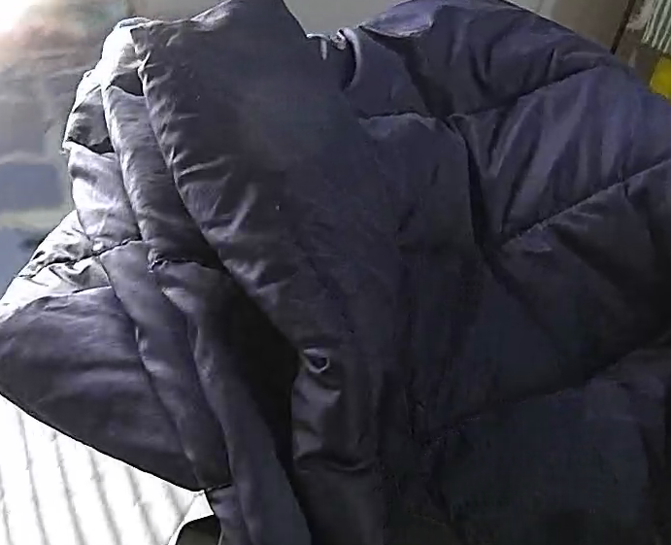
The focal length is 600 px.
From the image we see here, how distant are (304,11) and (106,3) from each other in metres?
0.723

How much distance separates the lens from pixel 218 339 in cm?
8.9

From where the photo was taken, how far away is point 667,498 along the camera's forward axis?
14.2 cm

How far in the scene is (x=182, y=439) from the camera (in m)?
0.086

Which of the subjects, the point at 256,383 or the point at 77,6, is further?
the point at 77,6

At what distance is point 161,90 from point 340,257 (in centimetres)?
4.6

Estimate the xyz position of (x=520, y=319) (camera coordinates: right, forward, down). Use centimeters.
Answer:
(5.6, 17.2, 1.3)

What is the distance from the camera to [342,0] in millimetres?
1428

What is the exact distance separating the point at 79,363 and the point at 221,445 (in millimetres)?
33

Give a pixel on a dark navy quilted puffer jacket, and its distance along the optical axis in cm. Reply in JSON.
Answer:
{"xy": [504, 211], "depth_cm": 18.8}

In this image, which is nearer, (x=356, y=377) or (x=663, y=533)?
(x=356, y=377)

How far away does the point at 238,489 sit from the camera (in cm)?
8.2

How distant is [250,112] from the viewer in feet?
0.340

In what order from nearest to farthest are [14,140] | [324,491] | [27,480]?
1. [324,491]
2. [27,480]
3. [14,140]

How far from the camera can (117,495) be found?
0.985ft

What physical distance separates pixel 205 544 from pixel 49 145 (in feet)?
2.316

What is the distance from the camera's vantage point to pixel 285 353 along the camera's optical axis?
9.3 cm

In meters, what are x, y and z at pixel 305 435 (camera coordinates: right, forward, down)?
(-0.004, 0.086, 0.024)
